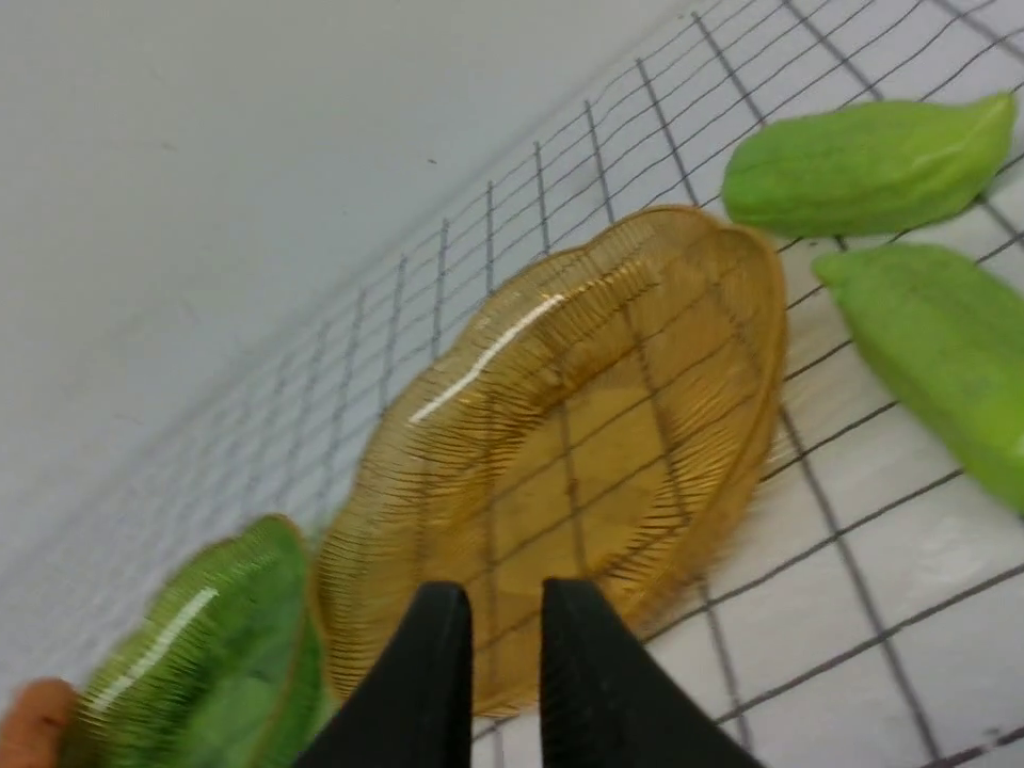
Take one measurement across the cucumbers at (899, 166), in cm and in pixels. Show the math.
Physical size ≈ 11.5 cm
Edges: (723, 181), (1006, 157)
Size in the image = sqrt((1006 - 723)^2 + (181 - 157)^2) = 284 px
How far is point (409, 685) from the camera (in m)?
0.09
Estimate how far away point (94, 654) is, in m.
0.72
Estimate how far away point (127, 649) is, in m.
0.59
